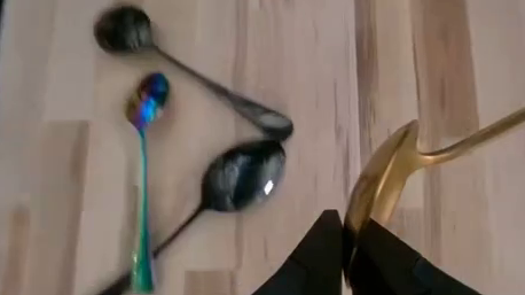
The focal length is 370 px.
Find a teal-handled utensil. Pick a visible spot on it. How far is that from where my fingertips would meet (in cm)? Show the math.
Where the fingertips would meet: at (348, 223), depth ~ 10.9 cm
Teal-handled utensil: at (146, 103), depth ~ 29.2 cm
Ahead = object depth - fingertip depth = 29.2 - 10.9 = 18.3 cm
Right of the fingertips ~ -14.2 cm
Down from the fingertips ~ -6.3 cm
Total distance = sqrt(ahead**2 + right**2 + down**2) = sqrt(18.3**2 + (-14.2)**2 + (-6.3)**2) = 24.0 cm
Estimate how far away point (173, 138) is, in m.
0.296
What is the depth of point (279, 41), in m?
0.303
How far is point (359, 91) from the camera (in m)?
0.288
